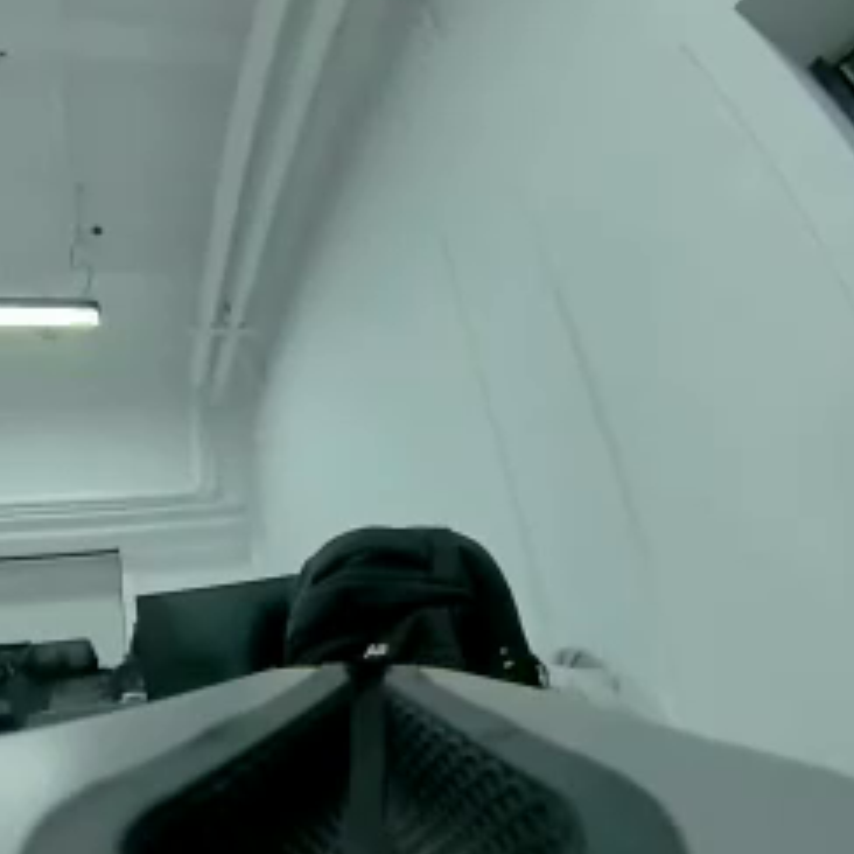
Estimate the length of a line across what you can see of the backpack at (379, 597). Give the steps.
Actual size ~ 28.3 cm
Edge pixels: (296, 590), (516, 609)
Apparent size = sqrt((516 - 296)**2 + (609 - 590)**2) = 221 px
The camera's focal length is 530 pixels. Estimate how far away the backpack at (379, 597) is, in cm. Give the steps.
Depth = focal length * actual size / apparent size = 530 * 28.3 / 221 = 67.9 cm
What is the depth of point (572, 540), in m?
1.019
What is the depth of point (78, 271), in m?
3.006
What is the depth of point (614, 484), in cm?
91.2
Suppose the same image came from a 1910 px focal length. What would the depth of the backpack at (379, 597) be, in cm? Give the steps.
Depth = focal length * actual size / apparent size = 1910 * 28.3 / 221 = 244.6 cm
